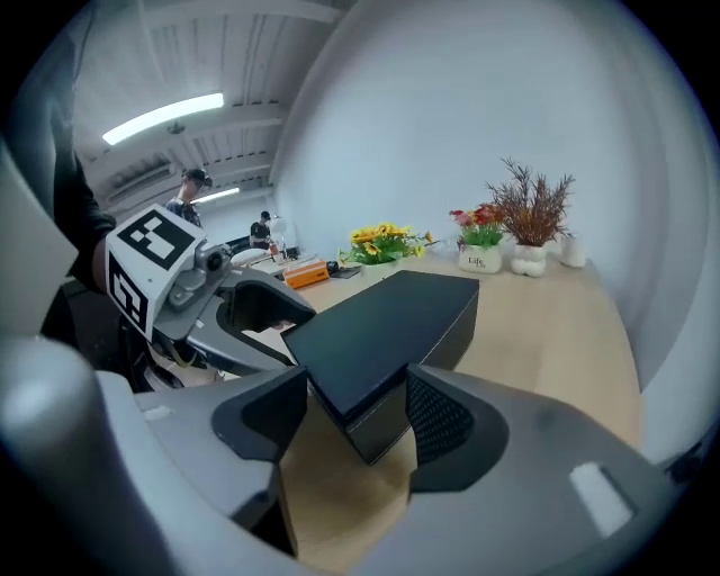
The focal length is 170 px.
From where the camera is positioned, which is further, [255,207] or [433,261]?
[255,207]

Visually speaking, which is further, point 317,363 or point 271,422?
point 317,363

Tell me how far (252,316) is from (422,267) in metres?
0.51

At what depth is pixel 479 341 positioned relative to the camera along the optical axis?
209 millimetres

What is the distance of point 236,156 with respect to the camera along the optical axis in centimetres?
245.7

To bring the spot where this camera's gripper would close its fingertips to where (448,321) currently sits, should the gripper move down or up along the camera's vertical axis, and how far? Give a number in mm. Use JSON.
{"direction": "up", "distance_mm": 25}

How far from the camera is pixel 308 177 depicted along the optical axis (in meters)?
1.81

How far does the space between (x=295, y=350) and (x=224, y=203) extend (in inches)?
199.74

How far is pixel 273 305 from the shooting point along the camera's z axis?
186 millimetres

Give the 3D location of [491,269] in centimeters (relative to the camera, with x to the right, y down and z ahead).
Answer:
(35.8, -4.1, 39.5)

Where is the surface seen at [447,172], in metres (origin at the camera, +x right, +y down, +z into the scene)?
(0.433, -0.555, 0.698)

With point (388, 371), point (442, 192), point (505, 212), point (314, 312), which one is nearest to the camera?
point (388, 371)

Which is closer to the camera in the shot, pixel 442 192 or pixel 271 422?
pixel 271 422

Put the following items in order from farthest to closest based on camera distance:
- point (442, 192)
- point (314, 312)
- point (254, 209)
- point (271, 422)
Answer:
point (254, 209) > point (442, 192) > point (314, 312) > point (271, 422)

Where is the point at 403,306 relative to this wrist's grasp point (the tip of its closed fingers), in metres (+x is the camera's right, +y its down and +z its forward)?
(0.043, -0.035, 0.030)

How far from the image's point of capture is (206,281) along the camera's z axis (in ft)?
0.43

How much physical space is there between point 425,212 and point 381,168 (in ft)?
1.47

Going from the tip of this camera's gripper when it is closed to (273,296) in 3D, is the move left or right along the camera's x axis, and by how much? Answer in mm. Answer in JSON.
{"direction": "left", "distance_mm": 91}

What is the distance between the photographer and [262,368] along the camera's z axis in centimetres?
10.2

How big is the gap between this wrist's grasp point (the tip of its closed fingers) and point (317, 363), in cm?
3.1

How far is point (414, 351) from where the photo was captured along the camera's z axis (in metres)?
0.10

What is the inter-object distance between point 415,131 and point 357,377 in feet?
3.69

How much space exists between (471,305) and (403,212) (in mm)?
1016

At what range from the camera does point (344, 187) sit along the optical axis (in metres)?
1.37

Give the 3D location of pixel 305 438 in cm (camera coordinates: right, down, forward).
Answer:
(-5.9, 16.6, 14.0)

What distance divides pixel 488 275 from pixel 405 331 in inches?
16.80

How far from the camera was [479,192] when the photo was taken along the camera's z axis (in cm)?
61.9
